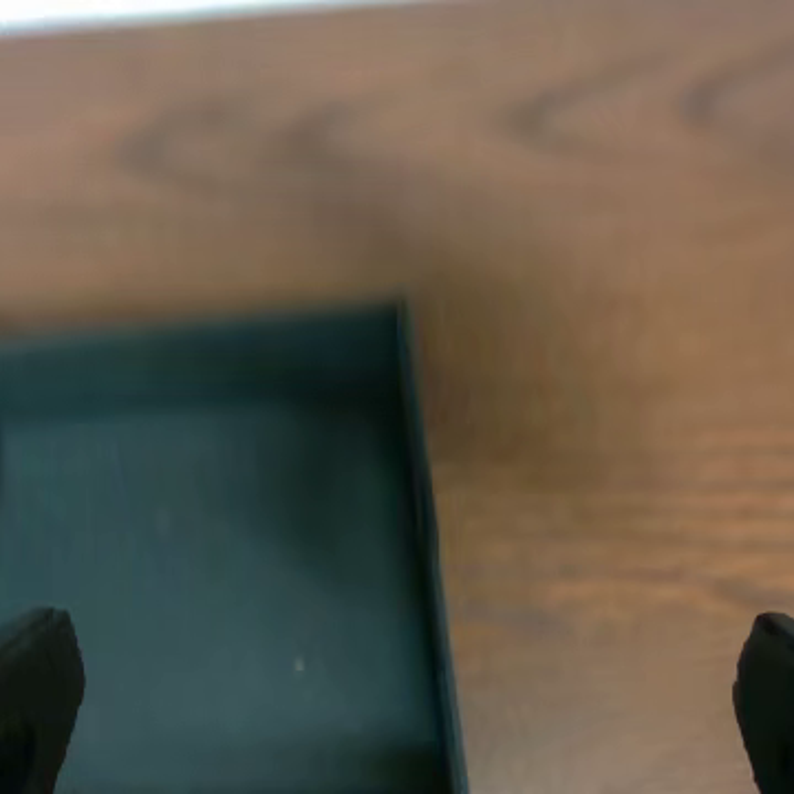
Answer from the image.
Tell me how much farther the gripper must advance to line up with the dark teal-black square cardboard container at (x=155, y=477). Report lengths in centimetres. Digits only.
18.2
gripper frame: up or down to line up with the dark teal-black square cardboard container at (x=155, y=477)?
down
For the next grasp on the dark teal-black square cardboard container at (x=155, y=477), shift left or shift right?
left
